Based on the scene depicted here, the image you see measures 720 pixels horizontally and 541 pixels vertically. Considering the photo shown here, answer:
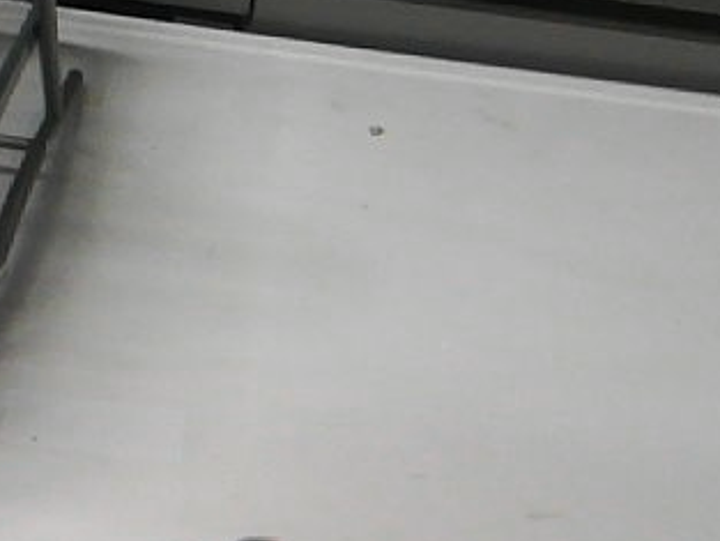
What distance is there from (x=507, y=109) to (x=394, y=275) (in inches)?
7.00

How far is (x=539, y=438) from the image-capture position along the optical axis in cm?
49.5

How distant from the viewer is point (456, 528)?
1.475 ft

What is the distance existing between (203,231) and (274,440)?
13.8cm

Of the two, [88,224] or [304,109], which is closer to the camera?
[88,224]

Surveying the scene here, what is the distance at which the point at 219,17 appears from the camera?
0.707 meters

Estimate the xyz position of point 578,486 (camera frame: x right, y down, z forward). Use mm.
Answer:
(89, 89, 477)

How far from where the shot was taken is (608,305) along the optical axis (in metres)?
0.571

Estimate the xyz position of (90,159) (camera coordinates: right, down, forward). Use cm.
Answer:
(-14.2, -5.9, 59.2)

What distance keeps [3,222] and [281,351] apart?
5.54 inches

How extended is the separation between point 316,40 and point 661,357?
30.4 centimetres

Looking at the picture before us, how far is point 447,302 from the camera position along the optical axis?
55.2 cm

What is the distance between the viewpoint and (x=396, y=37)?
2.364 ft

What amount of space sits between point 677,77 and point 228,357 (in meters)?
0.376

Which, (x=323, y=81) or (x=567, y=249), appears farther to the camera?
(x=323, y=81)

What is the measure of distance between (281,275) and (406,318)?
0.063 meters

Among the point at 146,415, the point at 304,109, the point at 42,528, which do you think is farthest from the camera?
the point at 304,109

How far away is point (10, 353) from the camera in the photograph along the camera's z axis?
476 millimetres

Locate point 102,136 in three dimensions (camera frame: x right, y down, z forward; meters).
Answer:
(-0.139, -0.073, 0.607)

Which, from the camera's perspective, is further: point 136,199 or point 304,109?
point 304,109

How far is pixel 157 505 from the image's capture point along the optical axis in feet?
1.413

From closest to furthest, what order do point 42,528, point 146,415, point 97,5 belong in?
point 42,528 < point 146,415 < point 97,5

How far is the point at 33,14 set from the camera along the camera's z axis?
549mm
